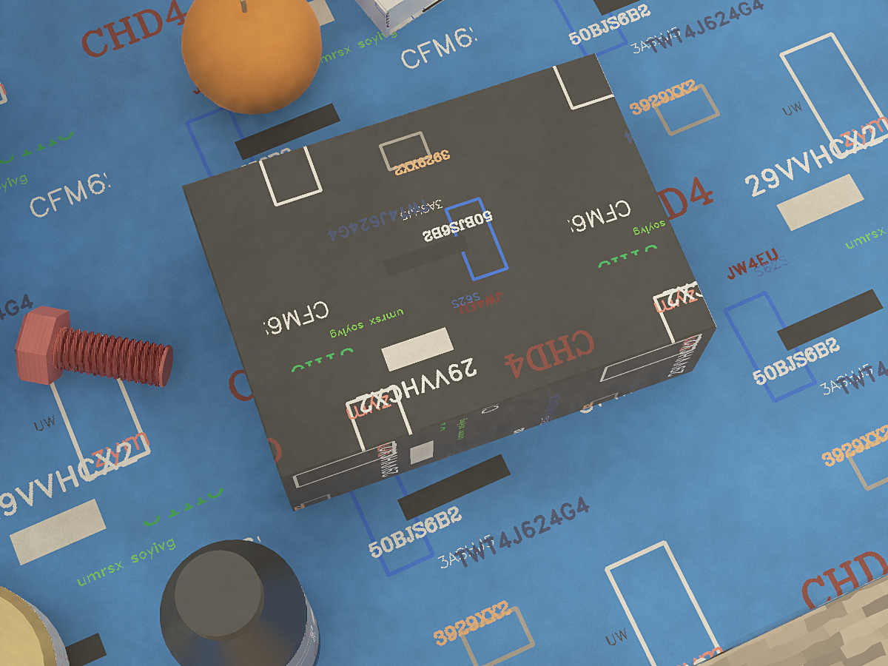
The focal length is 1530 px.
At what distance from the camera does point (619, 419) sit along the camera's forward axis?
702mm

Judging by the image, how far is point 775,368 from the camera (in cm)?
71.1

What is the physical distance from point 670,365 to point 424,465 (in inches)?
4.69

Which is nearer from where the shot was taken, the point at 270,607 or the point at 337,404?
the point at 270,607

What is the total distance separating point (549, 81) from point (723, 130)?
0.111 m

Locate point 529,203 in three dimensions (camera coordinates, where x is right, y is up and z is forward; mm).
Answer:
(37, 56, 667)

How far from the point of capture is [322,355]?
64.3 centimetres

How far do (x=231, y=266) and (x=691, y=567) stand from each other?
24.1 centimetres

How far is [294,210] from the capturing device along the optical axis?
0.664 meters

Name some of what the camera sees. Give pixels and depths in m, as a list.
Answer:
- bottle [237,610]: 0.533 m

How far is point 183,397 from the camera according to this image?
70.3cm

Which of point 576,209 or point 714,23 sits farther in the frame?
point 714,23

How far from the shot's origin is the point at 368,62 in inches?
29.89

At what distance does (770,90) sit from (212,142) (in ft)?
0.902

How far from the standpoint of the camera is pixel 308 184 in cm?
66.8

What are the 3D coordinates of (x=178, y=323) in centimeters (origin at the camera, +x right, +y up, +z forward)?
(-12.3, 0.5, 71.4)

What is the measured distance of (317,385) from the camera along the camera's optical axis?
2.096ft

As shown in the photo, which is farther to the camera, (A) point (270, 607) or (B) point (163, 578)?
(B) point (163, 578)
